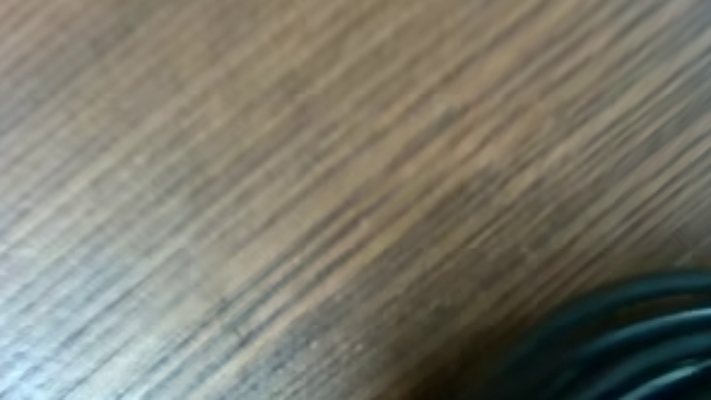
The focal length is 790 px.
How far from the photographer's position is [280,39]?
0.127 meters

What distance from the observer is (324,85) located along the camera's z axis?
0.126 metres

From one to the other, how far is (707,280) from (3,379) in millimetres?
112

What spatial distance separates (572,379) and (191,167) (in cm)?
6.7

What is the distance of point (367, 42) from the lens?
126 millimetres

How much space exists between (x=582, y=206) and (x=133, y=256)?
0.235 feet

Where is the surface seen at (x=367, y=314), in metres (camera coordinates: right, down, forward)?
(0.002, 0.018, 0.126)

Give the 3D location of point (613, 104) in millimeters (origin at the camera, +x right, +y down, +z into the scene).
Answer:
(42, -15, 123)

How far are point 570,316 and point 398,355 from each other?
0.092 feet

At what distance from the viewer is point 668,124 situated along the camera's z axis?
0.122m

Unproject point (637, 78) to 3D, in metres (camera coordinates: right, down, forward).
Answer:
(0.046, -0.020, 0.122)

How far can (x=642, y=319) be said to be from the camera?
0.113m

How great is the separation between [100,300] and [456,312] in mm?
56

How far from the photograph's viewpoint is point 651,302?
11.5 centimetres

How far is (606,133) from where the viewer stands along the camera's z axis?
12.3cm

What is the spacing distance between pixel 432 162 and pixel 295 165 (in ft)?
0.071

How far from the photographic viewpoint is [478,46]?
0.124m

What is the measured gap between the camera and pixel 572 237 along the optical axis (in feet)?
0.405
